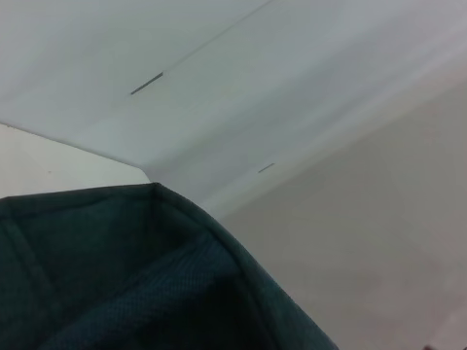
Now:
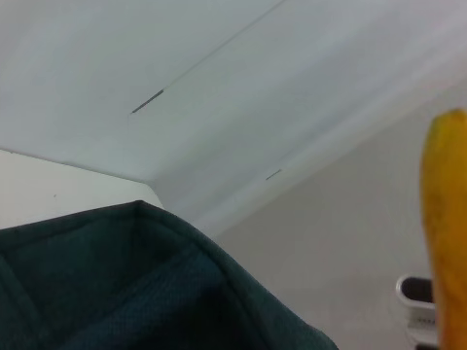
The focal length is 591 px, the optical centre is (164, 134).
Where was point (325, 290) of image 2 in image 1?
[311, 286]
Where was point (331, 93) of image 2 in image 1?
[329, 89]
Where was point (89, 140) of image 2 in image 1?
[87, 120]
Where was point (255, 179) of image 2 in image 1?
[248, 172]
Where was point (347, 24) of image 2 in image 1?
[350, 20]
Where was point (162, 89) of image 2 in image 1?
[162, 73]
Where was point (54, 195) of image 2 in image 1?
[49, 173]
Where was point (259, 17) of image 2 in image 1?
[263, 6]
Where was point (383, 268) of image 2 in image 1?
[370, 268]
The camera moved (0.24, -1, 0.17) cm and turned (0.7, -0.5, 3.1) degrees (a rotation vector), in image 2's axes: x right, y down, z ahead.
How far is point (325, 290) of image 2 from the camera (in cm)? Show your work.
In image 1: (311, 286)
Lens distortion: small
Corrected for the turn = (311, 286) rotated by (-0.7, 0.5, -3.1) degrees = (325, 286)
Disparity in y = 286 - 290 = -4 px, too small to triangulate
Depth by eye: about 144.2 cm
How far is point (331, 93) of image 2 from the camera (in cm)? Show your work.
In image 1: (329, 89)
Lens distortion: small
Corrected for the turn = (329, 89) rotated by (-0.7, 0.5, -3.1) degrees = (332, 87)
Disparity in y = 87 - 93 = -6 px, too small to triangulate
Depth by eye: about 96.8 cm
